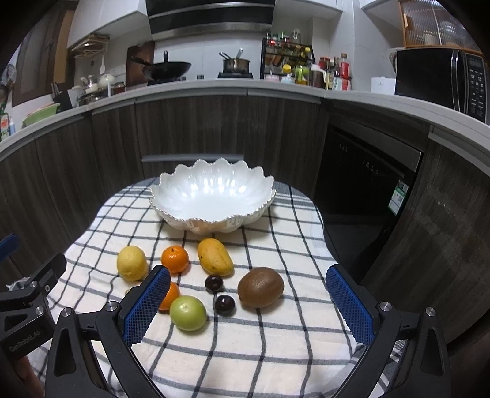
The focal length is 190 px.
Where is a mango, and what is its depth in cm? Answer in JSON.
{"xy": [214, 256], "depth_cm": 28.2}
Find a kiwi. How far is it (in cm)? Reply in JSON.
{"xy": [260, 286], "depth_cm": 22.3}
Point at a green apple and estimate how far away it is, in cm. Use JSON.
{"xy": [187, 312], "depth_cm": 18.9}
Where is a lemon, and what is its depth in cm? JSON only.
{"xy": [132, 262], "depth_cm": 23.5}
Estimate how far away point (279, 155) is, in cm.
91.1
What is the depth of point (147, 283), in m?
0.08
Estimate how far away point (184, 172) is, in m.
0.48
